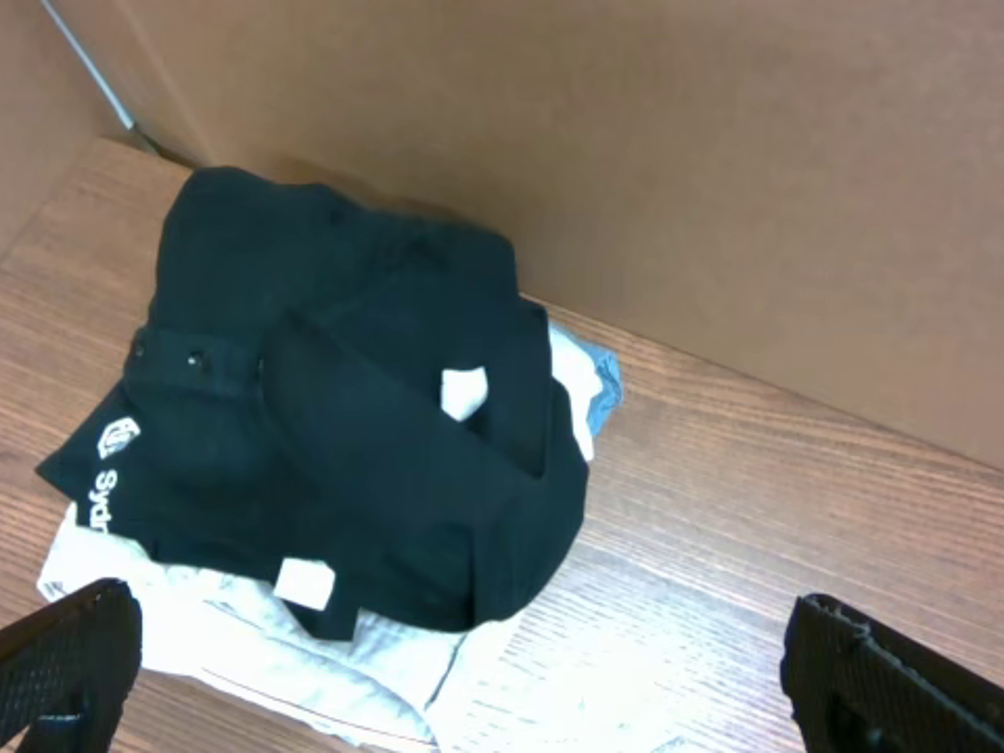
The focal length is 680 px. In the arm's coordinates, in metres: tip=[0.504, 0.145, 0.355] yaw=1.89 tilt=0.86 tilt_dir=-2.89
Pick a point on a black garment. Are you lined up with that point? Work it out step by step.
Black garment: pixel (300, 457)
Going straight down, the gripper lands at: (418, 654)
Error right in the image ≈ -0.060 m
Error up in the image ≈ 0.086 m
Image right, in the arm's axes = (cos(yaw), sin(yaw)) = (cos(1.89), sin(1.89)) = (-0.314, 0.949)
Image up, in the arm's axes = (-sin(yaw), cos(yaw)) = (-0.949, -0.314)
Move = error right · image right + error up · image up = -0.060 · (-0.314, 0.949) + 0.086 · (-0.949, -0.314) = (-0.063, -0.084) m
New position = tip + move = (0.504, 0.145) + (-0.063, -0.084) = (0.441, 0.061) m
Length of the move = √((-0.063)² + (-0.084)²) = 0.105 m
Lined up (within 0.02 m)? 0.105 ≥ 0.02, so no
